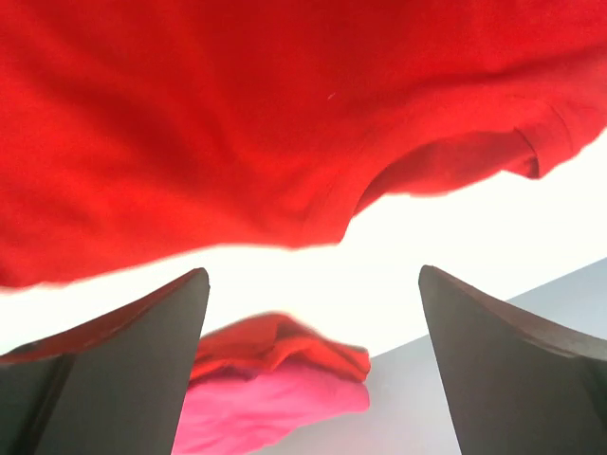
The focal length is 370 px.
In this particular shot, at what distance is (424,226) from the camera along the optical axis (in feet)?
0.942

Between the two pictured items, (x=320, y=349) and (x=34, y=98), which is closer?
(x=34, y=98)

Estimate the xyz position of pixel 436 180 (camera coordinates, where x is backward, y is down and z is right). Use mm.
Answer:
(-203, -29, 73)

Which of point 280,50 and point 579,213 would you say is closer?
point 280,50

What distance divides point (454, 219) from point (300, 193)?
0.147 metres

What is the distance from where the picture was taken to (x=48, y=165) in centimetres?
16.4

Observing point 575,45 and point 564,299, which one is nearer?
point 575,45

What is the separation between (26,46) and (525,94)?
0.212m

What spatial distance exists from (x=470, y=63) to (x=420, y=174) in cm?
6.0

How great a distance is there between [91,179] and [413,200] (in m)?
0.198

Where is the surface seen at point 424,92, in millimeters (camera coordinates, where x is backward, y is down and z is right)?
(-167, -64, 54)

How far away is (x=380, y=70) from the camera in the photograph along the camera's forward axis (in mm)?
158

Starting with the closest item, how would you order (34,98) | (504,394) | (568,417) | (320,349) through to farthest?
(568,417)
(504,394)
(34,98)
(320,349)

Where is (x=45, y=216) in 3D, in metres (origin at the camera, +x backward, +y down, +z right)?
(-0.177, -0.008, -0.126)

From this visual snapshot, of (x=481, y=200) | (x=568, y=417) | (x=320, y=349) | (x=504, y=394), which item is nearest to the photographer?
(x=568, y=417)

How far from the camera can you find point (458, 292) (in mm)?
111

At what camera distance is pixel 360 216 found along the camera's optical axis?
0.853ft

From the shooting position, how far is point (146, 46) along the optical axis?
138 millimetres

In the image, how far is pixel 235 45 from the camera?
0.142 meters

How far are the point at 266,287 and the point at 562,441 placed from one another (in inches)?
9.91

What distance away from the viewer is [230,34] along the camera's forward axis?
139 millimetres

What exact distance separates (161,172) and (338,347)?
10.72 inches

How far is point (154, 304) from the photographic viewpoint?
100mm
